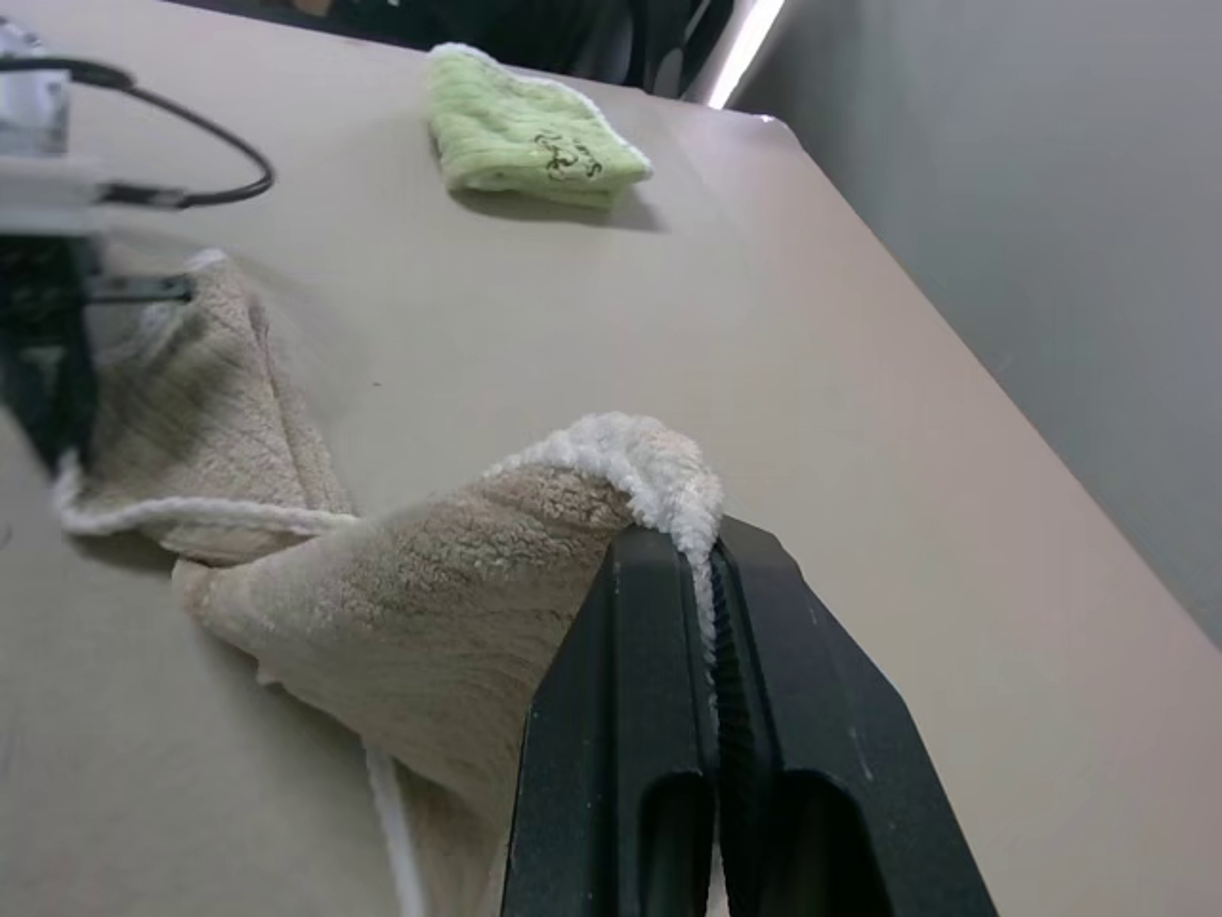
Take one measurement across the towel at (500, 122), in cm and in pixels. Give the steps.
Actual size ~ 15.4 cm
Opposite edges: (430, 113), (623, 138)
Apparent size = sqrt((623 - 430)**2 + (138 - 113)**2) = 195 px
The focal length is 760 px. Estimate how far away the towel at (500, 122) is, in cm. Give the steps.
Depth = focal length * actual size / apparent size = 760 * 15.4 / 195 = 60.0 cm
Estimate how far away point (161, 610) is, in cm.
29.8
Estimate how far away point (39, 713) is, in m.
0.27
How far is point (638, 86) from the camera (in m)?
0.87
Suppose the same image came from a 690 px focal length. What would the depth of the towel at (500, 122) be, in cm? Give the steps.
Depth = focal length * actual size / apparent size = 690 * 15.4 / 195 = 54.5 cm
